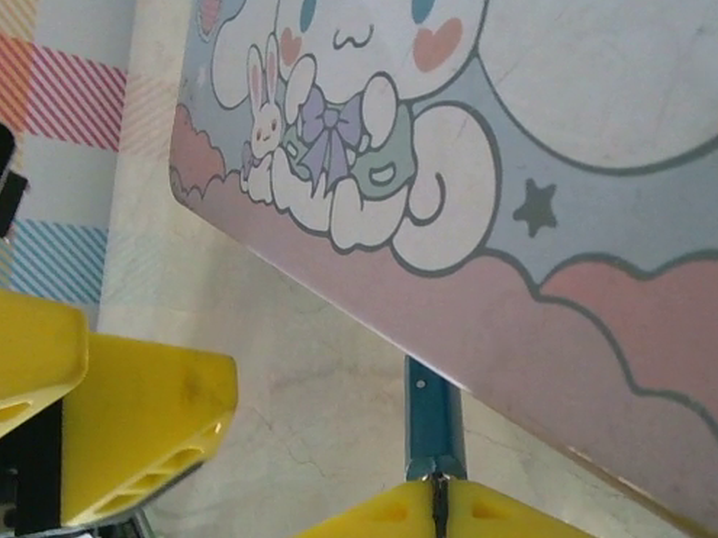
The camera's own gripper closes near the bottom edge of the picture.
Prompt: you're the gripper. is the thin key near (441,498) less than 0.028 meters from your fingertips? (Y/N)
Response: Y

